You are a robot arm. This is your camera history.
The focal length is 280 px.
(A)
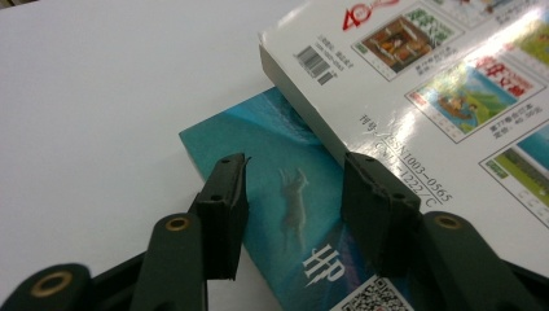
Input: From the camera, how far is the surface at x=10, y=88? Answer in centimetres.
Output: About 23.5 cm.
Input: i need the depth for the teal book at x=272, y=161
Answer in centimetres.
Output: Looks like 12.3 cm.
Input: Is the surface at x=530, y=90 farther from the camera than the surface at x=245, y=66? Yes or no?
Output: No.
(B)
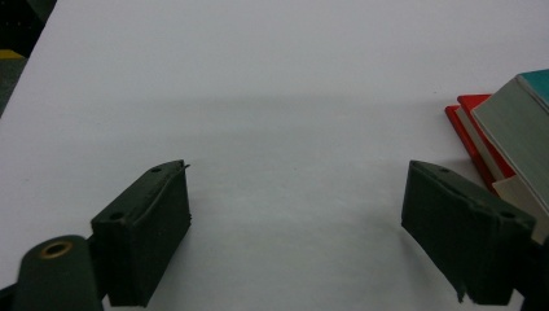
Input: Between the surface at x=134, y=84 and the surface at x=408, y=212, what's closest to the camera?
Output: That's the surface at x=408, y=212.
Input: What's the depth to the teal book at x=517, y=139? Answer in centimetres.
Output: The depth is 8.8 cm.
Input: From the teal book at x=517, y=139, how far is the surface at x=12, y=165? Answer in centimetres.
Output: approx 17.9 cm
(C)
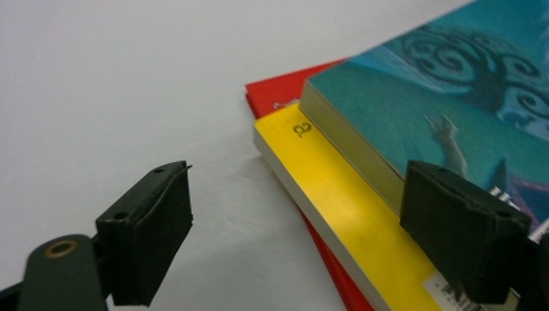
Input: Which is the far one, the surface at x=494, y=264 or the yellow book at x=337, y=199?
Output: It would be the yellow book at x=337, y=199.
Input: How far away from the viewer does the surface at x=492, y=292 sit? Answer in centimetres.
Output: Depth: 6.5 cm.
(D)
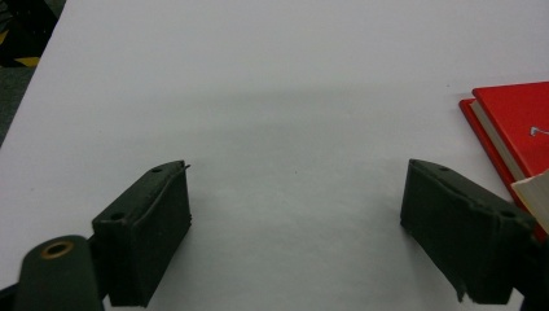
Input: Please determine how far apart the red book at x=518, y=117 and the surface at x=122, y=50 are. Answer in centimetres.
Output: Around 18.5 cm, point to point.
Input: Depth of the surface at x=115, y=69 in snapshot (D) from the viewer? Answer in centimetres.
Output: Roughly 14.0 cm from the viewpoint.
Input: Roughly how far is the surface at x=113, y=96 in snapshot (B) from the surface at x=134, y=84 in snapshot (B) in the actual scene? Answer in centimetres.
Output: Approximately 1.1 cm.
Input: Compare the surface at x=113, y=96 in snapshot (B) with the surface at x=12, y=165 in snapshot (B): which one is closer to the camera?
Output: The surface at x=12, y=165 in snapshot (B), it seems.
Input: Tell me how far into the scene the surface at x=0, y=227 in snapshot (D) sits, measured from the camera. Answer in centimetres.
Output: About 10.1 cm.
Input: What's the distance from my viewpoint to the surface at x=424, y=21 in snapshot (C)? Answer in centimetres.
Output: Approximately 24.0 cm.
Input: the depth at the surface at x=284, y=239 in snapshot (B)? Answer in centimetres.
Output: The depth is 10.1 cm.
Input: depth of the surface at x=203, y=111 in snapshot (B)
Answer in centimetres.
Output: Estimated at 12.8 cm.
